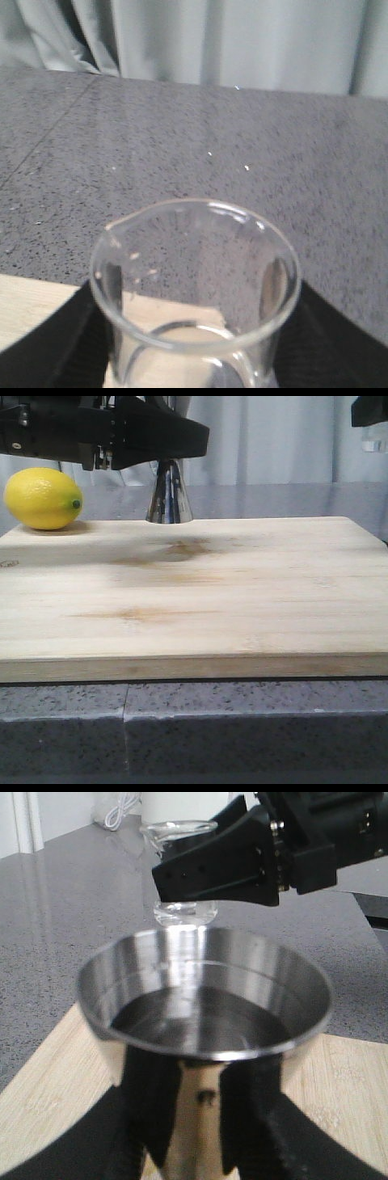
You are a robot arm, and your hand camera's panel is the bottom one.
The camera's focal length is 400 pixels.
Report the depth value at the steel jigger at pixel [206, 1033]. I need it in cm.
Around 9.8 centimetres.

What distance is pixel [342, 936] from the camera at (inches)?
I'd say 21.0 inches.

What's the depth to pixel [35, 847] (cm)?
79.3 centimetres from the camera.

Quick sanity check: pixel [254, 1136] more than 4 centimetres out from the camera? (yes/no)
yes

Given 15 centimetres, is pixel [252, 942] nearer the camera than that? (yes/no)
yes

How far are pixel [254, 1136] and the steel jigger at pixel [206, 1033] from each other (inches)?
Roughly 1.0 inches.

